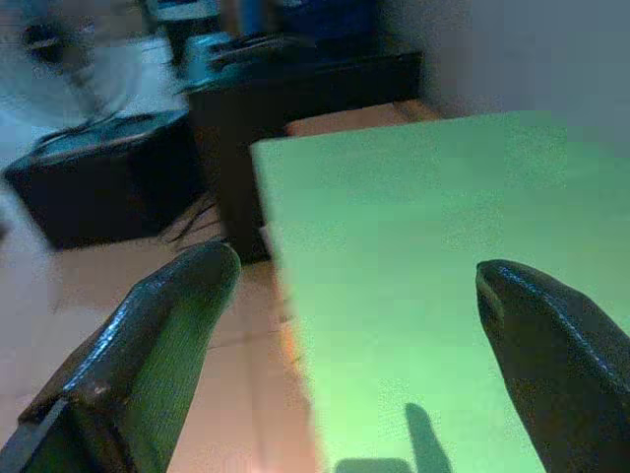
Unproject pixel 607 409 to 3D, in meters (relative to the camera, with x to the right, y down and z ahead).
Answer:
(0.044, 0.026, 0.060)

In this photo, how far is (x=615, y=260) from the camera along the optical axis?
0.371 m

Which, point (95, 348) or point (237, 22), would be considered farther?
point (237, 22)

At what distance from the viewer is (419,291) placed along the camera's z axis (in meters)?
0.346

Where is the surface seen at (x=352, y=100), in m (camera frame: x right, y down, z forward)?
(0.077, -0.319, 0.929)

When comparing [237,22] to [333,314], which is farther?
[237,22]

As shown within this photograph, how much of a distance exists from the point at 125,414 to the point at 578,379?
0.237 feet

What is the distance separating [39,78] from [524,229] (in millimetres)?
1246

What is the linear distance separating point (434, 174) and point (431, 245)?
14.6 cm

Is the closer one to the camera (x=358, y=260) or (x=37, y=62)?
(x=358, y=260)

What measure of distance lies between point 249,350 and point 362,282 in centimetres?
67.6

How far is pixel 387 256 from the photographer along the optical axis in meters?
0.383

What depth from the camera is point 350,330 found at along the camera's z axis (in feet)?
1.036

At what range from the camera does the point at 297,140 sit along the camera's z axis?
597mm

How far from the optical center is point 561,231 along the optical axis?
16.10 inches

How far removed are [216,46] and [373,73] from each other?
40.7 centimetres

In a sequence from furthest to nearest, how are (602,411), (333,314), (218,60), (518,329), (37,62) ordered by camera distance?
1. (37,62)
2. (218,60)
3. (333,314)
4. (518,329)
5. (602,411)

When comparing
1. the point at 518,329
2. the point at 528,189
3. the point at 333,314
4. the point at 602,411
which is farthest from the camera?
the point at 528,189

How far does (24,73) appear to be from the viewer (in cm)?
105.2

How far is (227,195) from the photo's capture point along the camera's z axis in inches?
39.30

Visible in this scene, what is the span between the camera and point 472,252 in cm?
38.5

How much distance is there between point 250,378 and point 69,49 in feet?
3.192

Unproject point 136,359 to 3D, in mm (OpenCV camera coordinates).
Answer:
(-29, 19, 63)
